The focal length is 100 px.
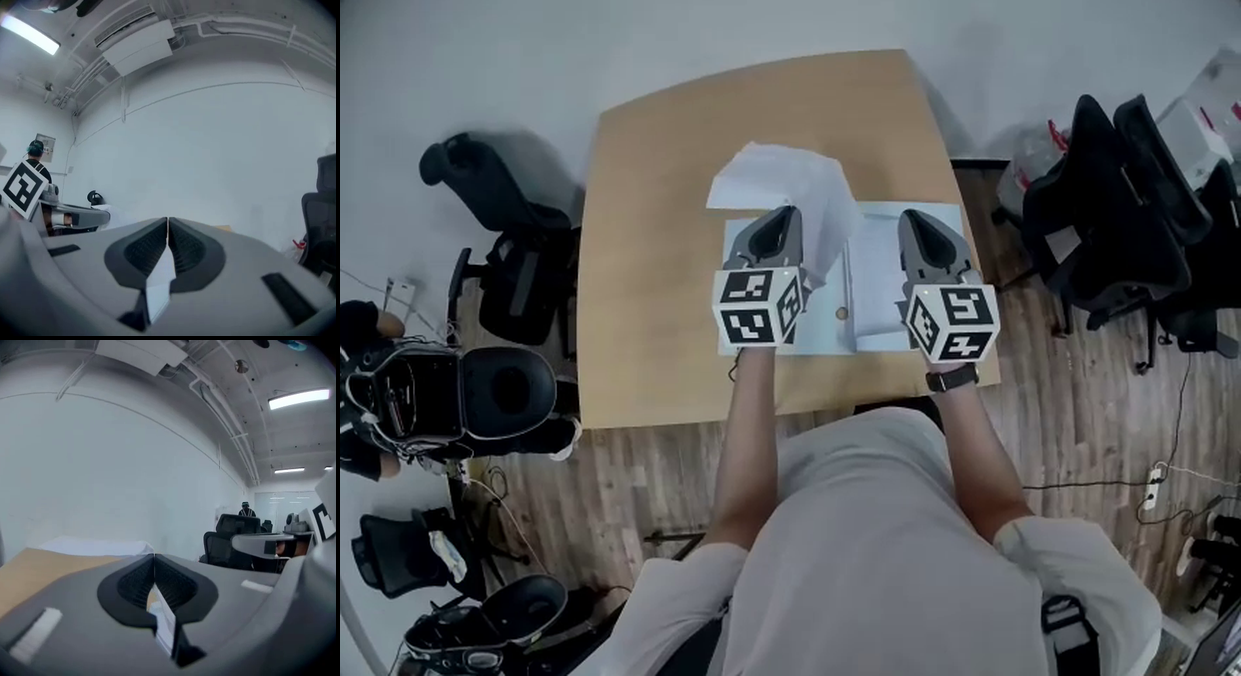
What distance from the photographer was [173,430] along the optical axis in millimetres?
1069

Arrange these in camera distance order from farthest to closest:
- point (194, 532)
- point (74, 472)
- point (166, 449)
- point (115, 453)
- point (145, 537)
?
point (194, 532), point (166, 449), point (145, 537), point (115, 453), point (74, 472)

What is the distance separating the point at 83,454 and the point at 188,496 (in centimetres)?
116.4

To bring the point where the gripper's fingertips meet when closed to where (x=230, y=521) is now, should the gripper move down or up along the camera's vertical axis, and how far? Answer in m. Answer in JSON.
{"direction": "down", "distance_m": 0.045}

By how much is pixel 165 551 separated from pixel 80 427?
4.621ft

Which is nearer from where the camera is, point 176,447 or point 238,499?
point 176,447

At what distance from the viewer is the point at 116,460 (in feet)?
2.25

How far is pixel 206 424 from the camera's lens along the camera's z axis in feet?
5.46

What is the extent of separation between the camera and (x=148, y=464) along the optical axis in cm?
87.4

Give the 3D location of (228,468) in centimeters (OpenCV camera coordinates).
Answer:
(154.4, -98.3, 223.8)

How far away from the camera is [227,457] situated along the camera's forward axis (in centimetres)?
223.8

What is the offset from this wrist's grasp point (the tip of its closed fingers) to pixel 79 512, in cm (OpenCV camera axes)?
(-60.8, -1.5, 41.9)

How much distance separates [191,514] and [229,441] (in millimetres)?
2918

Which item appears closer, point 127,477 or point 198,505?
point 127,477

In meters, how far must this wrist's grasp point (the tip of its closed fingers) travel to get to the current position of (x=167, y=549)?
1.02

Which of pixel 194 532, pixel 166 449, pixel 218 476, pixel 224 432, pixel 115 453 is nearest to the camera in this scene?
pixel 115 453

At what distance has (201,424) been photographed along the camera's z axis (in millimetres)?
1524

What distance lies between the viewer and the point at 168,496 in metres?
1.04

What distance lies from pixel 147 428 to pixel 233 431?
1.78 metres

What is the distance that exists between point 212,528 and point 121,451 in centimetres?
175.1

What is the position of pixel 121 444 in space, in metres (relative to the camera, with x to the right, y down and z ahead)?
(-0.385, -0.541, 0.694)

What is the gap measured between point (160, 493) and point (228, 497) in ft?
6.33

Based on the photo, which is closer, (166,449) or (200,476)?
(166,449)

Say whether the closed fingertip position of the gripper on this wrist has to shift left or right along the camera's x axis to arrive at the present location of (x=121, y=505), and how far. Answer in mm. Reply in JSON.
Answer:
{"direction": "left", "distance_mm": 365}

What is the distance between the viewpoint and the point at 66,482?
0.46m

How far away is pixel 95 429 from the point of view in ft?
1.78

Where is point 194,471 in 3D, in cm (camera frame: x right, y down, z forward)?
(36.3, -50.0, 131.6)
